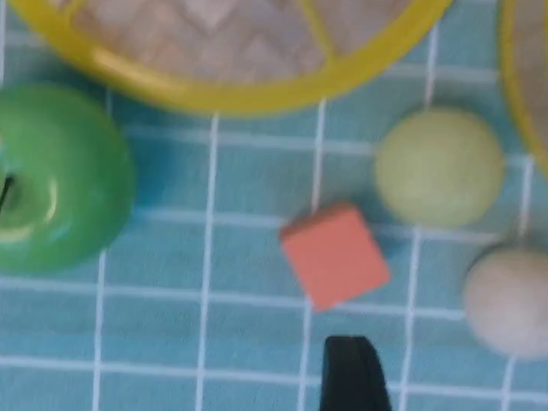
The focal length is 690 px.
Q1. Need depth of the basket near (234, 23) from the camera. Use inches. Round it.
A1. Around 11 inches.

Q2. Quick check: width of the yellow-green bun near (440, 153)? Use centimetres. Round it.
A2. It measures about 5 centimetres.

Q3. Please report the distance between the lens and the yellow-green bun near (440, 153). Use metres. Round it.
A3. 0.27 metres, roughly.

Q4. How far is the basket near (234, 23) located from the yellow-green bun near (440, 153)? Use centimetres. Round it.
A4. About 10 centimetres, straight-line.

